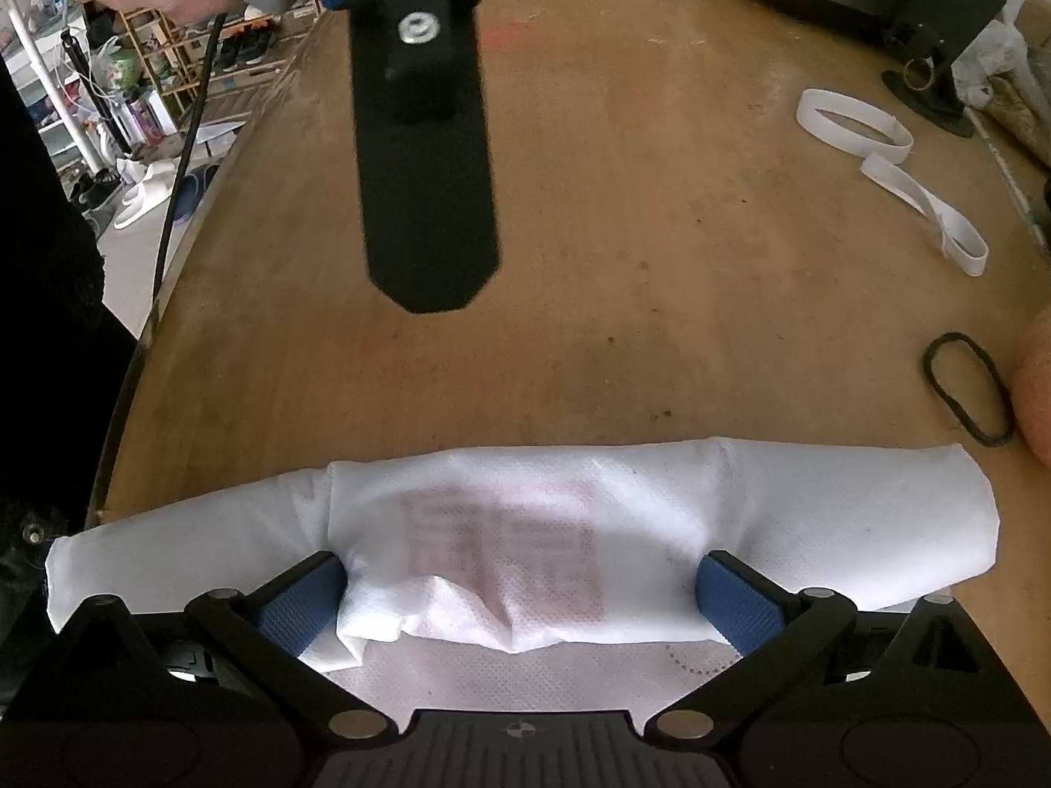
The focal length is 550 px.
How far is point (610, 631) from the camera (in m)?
0.12
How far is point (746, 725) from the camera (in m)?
0.06
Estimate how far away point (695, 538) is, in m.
0.12
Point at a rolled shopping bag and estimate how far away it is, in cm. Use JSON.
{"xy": [786, 519], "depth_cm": 11.1}
